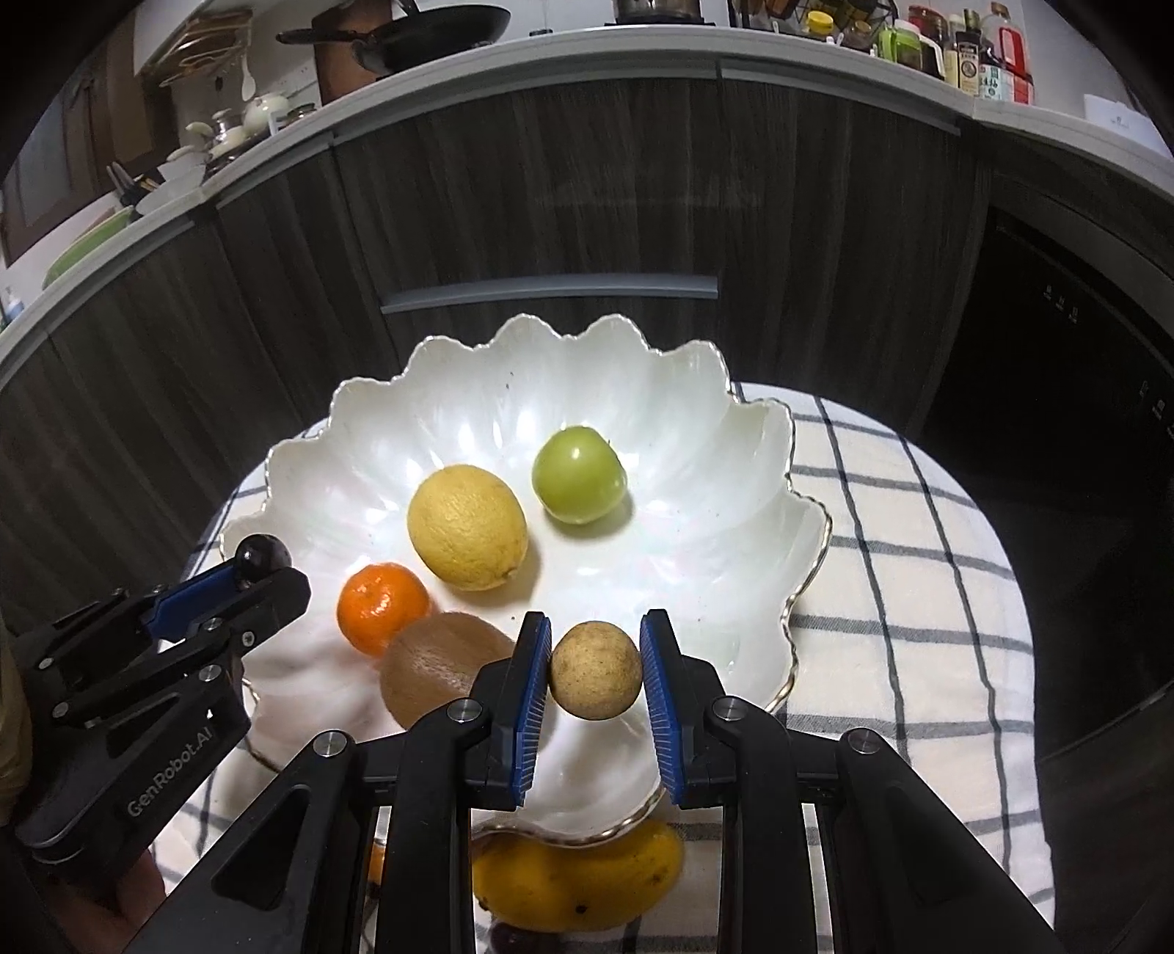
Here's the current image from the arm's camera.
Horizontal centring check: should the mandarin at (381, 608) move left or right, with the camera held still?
right

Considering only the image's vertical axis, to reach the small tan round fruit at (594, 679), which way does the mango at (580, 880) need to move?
up

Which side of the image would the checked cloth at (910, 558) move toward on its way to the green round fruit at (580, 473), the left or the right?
left

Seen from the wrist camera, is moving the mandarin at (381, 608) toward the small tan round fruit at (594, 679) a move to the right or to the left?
right

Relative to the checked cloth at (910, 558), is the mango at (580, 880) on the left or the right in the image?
left

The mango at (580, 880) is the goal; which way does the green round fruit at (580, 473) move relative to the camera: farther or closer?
closer

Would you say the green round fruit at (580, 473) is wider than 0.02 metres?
yes

